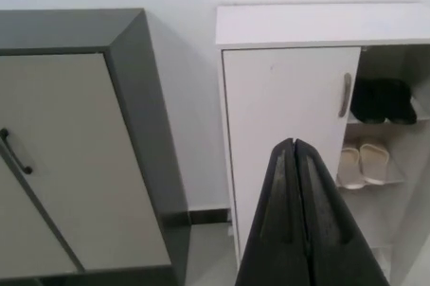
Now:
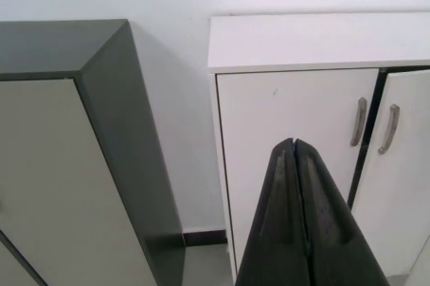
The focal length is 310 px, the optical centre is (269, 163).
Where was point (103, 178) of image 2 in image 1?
[124, 144]
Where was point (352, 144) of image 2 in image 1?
[340, 115]
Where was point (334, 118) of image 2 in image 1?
[324, 91]
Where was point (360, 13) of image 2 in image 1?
[350, 4]
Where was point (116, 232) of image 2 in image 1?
[132, 196]
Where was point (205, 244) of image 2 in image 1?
[209, 223]
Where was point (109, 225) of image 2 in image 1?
[126, 190]
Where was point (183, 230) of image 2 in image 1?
[189, 209]
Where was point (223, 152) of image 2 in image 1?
[227, 122]
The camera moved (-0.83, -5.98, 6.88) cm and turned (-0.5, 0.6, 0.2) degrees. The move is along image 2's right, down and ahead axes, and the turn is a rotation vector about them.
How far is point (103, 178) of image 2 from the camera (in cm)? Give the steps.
Same point in image 1: (124, 144)
Lens distortion: small
Corrected for the turn = (124, 144) rotated by (0.5, -0.6, -0.2) degrees = (120, 142)
Parallax in y = 142 - 178 = -36 px
Pixels from centre = 142 - 163 = -21 px
Depth = (focal length × move down - pixels from centre × move ahead) / parallax = (310 × (-5.98) - (-21) × 6.88) / (-36) = (-1853.8 - (-144.48)) / (-36) = -1709.32 / (-36) = 47.5 cm
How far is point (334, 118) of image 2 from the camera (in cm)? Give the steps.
Same point in image 1: (324, 91)
Lens distortion: small
Corrected for the turn = (324, 91) rotated by (0.5, -0.6, -0.2) degrees = (321, 88)
Parallax in y = 88 - 118 = -30 px
Pixels from centre = 88 - 163 = -75 px
Depth = (focal length × move down - pixels from centre × move ahead) / parallax = (310 × (-5.98) - (-75) × 6.88) / (-30) = (-1853.8 - (-516)) / (-30) = -1337.8 / (-30) = 44.6 cm
